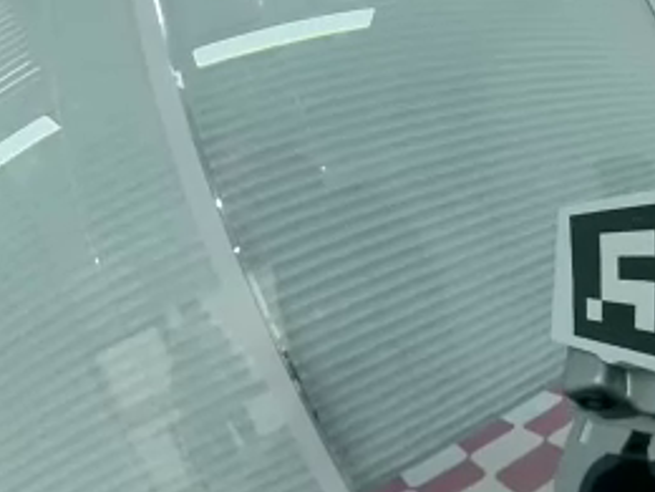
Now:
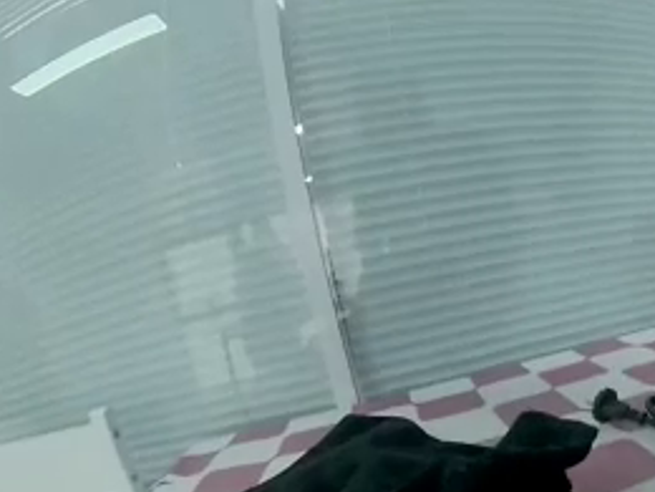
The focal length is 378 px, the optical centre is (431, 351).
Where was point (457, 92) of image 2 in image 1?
[372, 148]
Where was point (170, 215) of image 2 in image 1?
[94, 323]
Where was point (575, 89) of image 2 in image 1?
[484, 127]
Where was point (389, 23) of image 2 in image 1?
[293, 86]
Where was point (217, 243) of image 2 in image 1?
[149, 338]
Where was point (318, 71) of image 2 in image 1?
[228, 146]
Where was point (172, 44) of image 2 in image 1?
[70, 142]
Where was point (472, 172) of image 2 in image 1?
[400, 227]
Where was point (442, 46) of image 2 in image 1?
[349, 103]
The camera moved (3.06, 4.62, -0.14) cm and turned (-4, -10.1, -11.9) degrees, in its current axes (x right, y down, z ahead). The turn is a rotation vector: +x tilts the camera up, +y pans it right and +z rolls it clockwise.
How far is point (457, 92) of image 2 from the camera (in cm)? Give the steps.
In image 1: (372, 148)
Lens distortion: too large to triangulate
Depth ≈ 49.0 cm
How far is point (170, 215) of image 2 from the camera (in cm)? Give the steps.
In image 1: (94, 323)
Lens distortion: too large to triangulate
Depth ≈ 47.4 cm
